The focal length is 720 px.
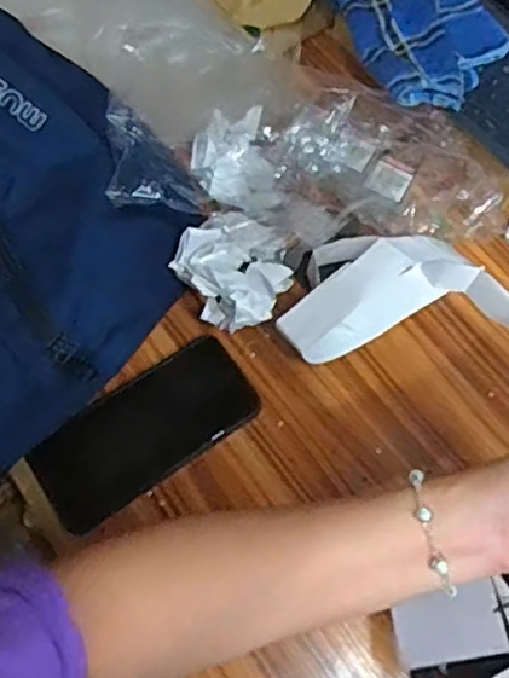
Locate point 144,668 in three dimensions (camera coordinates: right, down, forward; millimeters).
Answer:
(-52, 157, 361)

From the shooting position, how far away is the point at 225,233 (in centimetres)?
58.0

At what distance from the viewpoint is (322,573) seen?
0.361 m

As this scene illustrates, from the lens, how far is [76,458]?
572mm

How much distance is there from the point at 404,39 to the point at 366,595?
43.1cm

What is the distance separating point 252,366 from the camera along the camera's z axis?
59.9 cm

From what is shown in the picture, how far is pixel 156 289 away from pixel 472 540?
0.319 metres

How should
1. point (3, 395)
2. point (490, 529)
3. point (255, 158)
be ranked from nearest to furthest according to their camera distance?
point (490, 529) < point (3, 395) < point (255, 158)

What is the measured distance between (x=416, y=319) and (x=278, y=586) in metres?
0.320

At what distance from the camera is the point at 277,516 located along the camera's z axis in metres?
0.372

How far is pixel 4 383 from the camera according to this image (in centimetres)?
56.5

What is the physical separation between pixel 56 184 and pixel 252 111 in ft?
0.642

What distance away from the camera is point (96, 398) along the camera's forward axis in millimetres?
583

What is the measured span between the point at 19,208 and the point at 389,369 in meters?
0.330

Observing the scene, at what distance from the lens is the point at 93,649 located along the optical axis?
355 mm

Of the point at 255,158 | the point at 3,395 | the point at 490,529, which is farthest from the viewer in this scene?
the point at 255,158

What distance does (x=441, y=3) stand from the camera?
59.3 cm

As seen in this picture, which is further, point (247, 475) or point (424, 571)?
point (247, 475)

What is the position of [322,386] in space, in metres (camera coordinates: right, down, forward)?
(0.056, 0.038, 0.595)

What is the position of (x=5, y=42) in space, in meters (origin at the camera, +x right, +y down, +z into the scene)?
(-0.209, -0.248, 0.590)

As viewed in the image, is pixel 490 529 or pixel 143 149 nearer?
pixel 490 529

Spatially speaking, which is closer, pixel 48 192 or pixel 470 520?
pixel 470 520

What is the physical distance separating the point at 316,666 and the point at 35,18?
2.183 ft
